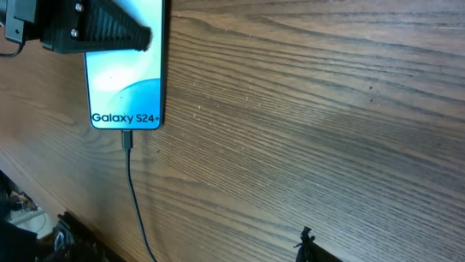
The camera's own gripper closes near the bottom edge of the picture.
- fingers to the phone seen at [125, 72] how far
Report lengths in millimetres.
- About 223 mm
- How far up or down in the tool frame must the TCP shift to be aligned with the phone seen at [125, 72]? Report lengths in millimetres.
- 30 mm up
